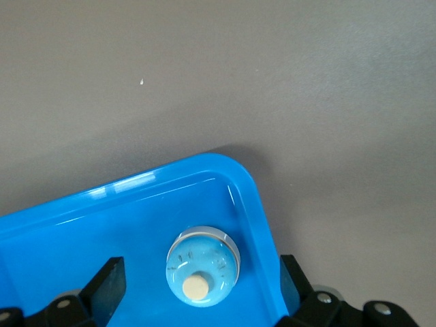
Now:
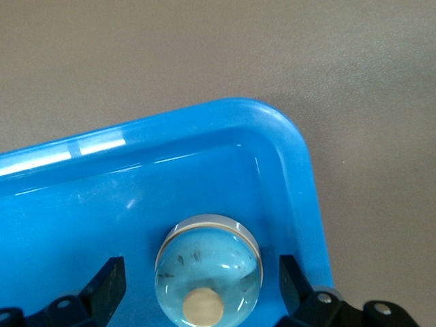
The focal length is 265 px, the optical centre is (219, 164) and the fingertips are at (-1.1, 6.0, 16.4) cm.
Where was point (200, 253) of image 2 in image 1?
[192, 253]
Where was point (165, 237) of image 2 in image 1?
[173, 243]
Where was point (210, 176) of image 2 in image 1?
[200, 200]
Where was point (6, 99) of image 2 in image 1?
[62, 157]
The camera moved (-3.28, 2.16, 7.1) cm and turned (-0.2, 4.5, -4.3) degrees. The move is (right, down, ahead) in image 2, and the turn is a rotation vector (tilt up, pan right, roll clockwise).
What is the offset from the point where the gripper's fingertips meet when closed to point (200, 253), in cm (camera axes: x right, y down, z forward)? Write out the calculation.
In image 1: (192, 253)
Lens distortion: small
Corrected for the turn = (192, 253) rotated by (0.2, -4.5, 4.3) degrees = (164, 250)
Disparity in x = 164 - 200 = -36 px
Pixels from centre = 164 - 219 = -55 px
Depth = (focal length * move right - pixels from centre * move ahead) / disparity = (265 * (-3.28) - (-55) * 7.1) / (-36) = (-869.2 - (-390.5)) / (-36) = -478.7 / (-36) = 13.3 cm
Right of the camera = (x - centre x) * depth / focal length = (200 - 219) * 13.3 / 265 = -1.0 cm
Down from the camera = (y - centre y) * depth / focal length = (253 - 164) * 13.3 / 265 = 4.5 cm
Offset = (right, down, depth) - fingertips = (-1.0, 4.5, 13.3) - (-1.1, 6.0, 16.4) = (0.1, -1.5, -3.1) cm
If I closed now, would that point be between the fingertips? no
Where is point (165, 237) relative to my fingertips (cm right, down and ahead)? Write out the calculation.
In image 1: (173, 243)
Lens distortion: small
Corrected for the turn = (173, 243) rotated by (0.2, -4.5, 4.3) degrees = (145, 239)
Disparity in x = 145 - 165 = -20 px
Pixels from centre = 145 - 219 = -74 px
Depth = (focal length * move right - pixels from centre * move ahead) / disparity = (265 * (-3.28) - (-74) * 7.1) / (-20) = (-869.2 - (-525.4)) / (-20) = -343.8 / (-20) = 17.2 cm
Right of the camera = (x - centre x) * depth / focal length = (165 - 219) * 17.2 / 265 = -3.5 cm
Down from the camera = (y - centre y) * depth / focal length = (237 - 164) * 17.2 / 265 = 4.7 cm
Offset = (right, down, depth) - fingertips = (-3.5, 4.7, 17.2) - (-1.1, 6.0, 16.4) = (-2.4, -1.3, 0.8) cm
If I closed now, would that point be between the fingertips? maybe
